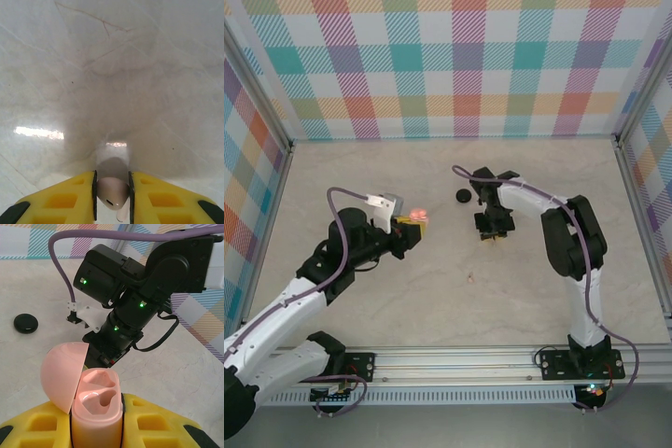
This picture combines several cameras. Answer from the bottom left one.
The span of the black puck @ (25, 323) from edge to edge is 5 centimeters.
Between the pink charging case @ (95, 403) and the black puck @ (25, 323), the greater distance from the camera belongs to the black puck.
